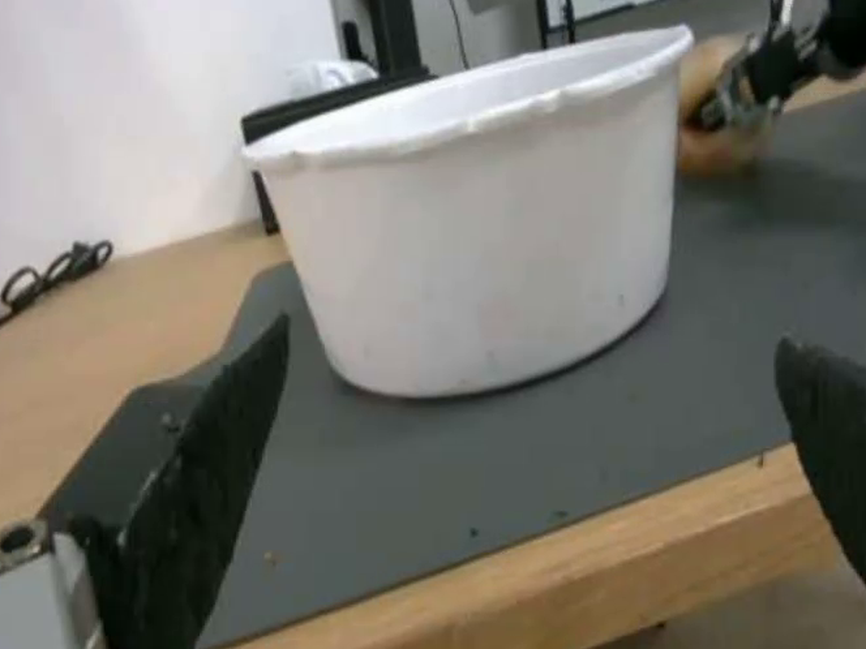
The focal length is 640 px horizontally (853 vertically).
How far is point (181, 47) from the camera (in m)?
0.728
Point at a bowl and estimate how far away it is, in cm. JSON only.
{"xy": [481, 226], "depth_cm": 24.3}
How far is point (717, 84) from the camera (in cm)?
43.9
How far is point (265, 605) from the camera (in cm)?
21.3
